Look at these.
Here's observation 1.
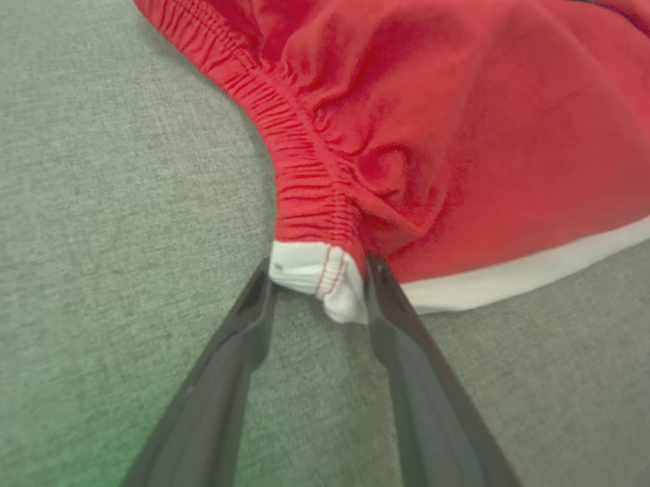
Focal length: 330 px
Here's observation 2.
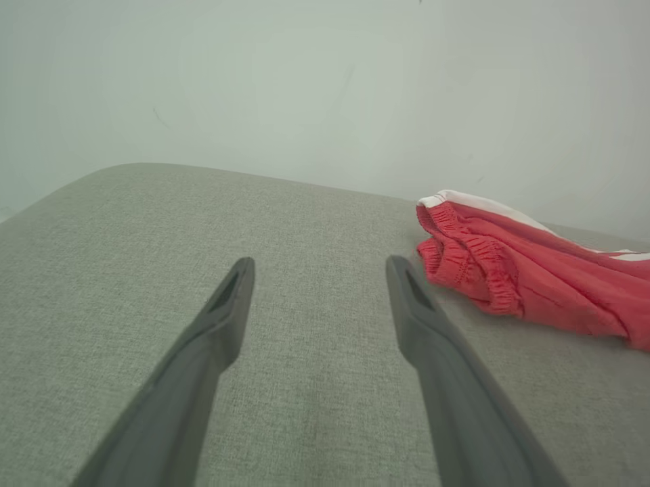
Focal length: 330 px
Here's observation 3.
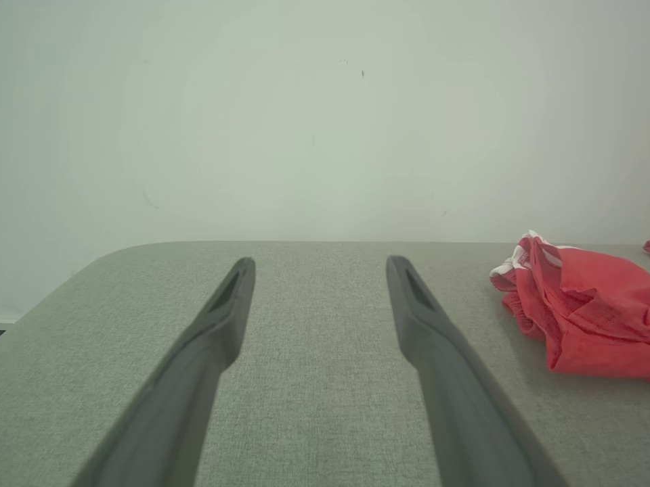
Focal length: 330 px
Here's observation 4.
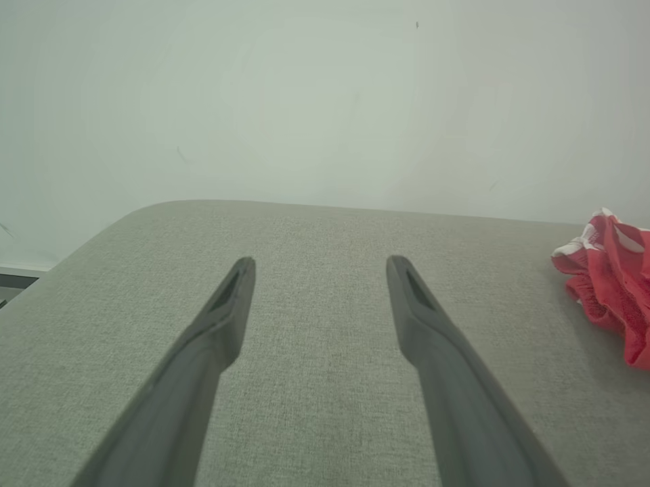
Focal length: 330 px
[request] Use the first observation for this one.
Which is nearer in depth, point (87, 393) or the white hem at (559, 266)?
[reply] point (87, 393)
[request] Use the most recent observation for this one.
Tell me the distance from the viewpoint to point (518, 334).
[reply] 0.255 m
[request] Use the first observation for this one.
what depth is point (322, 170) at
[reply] 0.110 m
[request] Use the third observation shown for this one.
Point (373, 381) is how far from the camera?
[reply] 0.251 m
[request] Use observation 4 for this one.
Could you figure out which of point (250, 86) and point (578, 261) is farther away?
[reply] point (250, 86)
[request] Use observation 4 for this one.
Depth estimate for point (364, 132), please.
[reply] 0.589 m
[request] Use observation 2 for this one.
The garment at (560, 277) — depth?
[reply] 0.248 m
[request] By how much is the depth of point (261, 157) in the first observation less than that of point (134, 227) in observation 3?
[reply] 0.523 m
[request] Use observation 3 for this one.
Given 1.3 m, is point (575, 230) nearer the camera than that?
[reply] yes
